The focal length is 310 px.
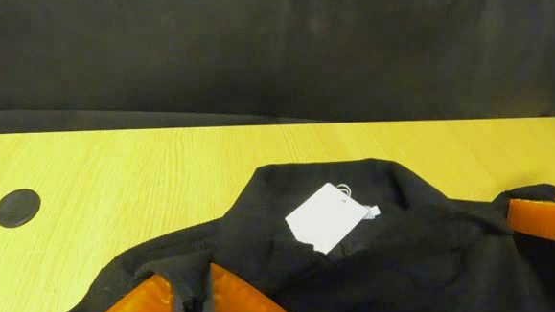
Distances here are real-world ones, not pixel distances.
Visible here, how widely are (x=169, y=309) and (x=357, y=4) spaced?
38.3 cm

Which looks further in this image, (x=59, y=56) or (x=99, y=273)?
(x=59, y=56)

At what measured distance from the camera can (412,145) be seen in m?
0.344

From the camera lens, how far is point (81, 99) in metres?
0.352

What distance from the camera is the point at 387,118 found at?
0.435m

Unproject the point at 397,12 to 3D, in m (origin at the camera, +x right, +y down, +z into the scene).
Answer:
(0.169, -0.200, 0.334)

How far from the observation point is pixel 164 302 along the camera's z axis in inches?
3.87

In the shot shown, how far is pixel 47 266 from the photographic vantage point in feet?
0.527

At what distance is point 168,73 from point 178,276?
0.311 meters

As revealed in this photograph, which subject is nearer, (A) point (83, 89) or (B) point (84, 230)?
(B) point (84, 230)

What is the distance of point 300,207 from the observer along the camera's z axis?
239 millimetres

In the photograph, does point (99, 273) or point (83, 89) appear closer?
point (99, 273)

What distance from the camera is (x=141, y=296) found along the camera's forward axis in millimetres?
99

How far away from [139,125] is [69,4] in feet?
0.705

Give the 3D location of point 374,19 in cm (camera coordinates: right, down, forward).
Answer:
(13.4, -18.8, 33.8)

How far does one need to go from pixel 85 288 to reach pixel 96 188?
11.1 centimetres

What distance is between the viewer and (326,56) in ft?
1.199
